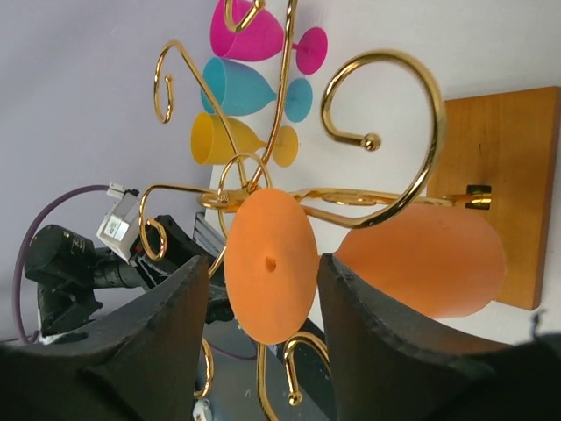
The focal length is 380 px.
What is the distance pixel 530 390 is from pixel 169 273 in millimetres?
448

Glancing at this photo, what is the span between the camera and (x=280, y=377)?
28.62 inches

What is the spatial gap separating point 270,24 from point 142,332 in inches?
21.58

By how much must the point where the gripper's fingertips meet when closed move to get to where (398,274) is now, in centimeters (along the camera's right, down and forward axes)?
(7.5, 1.8, 7.2)

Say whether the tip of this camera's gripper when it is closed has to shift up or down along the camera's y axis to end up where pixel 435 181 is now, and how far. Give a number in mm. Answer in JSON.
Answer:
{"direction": "up", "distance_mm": 52}

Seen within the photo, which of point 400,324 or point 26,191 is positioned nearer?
point 400,324

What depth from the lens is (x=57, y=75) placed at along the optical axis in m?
0.687

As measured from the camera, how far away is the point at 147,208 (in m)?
0.929

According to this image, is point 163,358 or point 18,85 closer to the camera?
point 163,358

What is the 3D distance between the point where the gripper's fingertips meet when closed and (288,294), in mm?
37

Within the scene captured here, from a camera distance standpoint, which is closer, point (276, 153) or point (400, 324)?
point (400, 324)

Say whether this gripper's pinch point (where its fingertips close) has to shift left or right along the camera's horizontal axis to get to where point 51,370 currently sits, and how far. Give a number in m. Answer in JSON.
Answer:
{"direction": "left", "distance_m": 0.021}

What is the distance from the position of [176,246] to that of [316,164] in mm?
271

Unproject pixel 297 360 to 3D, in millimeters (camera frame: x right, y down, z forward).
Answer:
(30, 271, 684)

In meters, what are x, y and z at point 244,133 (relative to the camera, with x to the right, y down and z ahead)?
(-0.060, -0.124, 0.611)

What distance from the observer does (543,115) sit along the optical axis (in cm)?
35.8

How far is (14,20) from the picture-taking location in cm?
62.1

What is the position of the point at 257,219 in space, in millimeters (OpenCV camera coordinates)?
(-12, 5, 196)

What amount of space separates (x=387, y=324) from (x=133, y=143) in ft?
2.731

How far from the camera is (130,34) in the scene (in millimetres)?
729

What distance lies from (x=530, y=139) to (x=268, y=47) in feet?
1.180

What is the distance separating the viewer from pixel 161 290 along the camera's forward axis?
0.338 ft

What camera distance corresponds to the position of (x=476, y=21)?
0.422 metres

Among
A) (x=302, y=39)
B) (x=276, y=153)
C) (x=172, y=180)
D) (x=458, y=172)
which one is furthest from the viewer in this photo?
(x=172, y=180)

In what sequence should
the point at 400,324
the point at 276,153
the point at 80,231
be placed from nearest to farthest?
the point at 400,324, the point at 276,153, the point at 80,231

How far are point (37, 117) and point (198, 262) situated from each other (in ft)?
2.407

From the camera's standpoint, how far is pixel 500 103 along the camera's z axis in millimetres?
385
